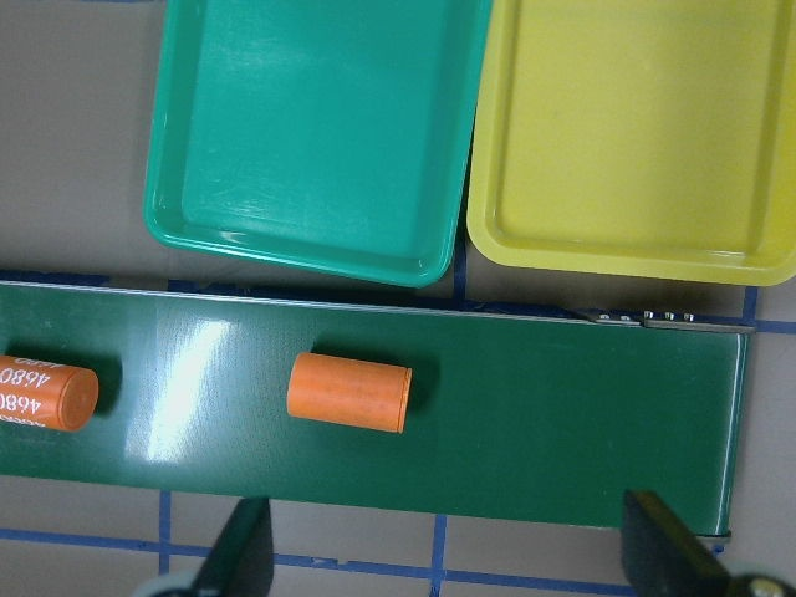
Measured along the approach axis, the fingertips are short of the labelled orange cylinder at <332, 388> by 9.4 in.
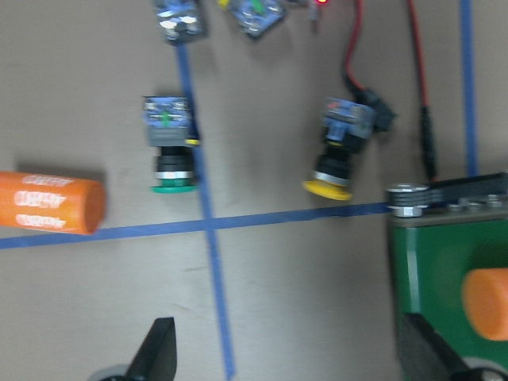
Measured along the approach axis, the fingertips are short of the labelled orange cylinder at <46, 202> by 5.0 in.
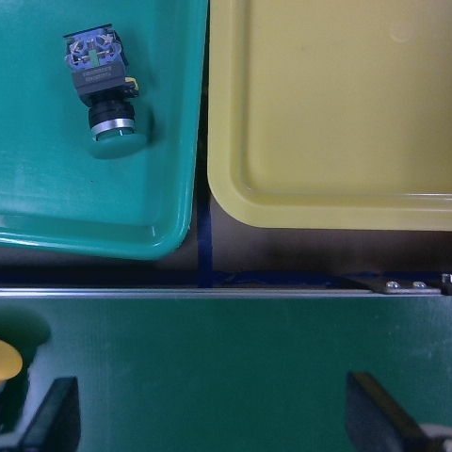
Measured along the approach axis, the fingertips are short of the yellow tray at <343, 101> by 6.0 in.
